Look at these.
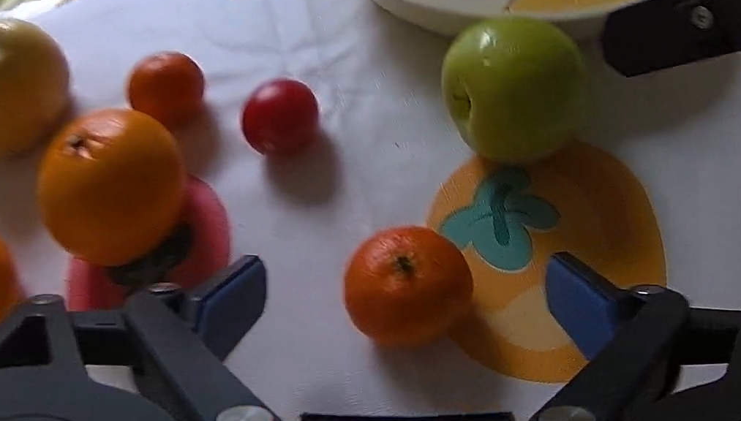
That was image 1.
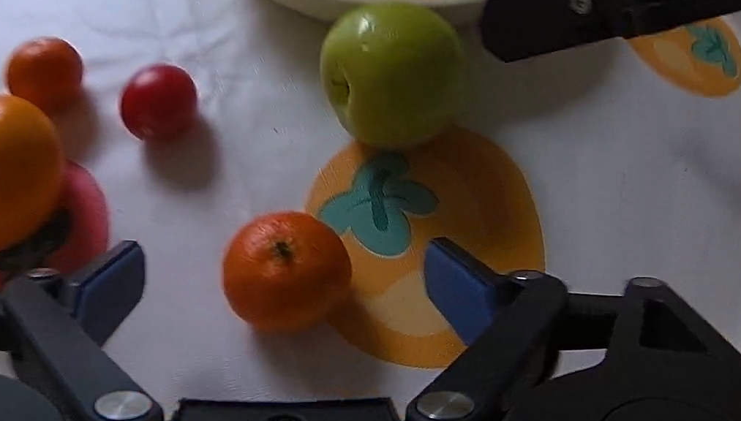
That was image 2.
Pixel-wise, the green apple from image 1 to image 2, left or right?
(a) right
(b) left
b
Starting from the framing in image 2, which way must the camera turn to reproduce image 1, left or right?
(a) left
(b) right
a
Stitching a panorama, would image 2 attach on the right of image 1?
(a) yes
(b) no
a
